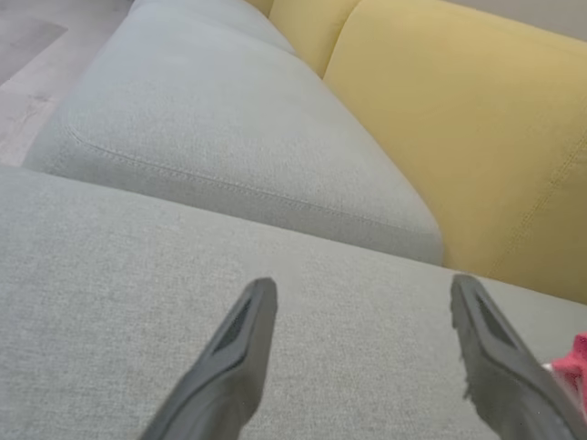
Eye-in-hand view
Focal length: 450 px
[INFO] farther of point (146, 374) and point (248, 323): point (146, 374)
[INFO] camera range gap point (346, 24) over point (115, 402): 129.0 centimeters
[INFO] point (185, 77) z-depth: 74.1 centimeters
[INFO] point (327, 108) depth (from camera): 96.4 centimeters
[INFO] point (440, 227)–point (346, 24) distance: 97.8 centimeters
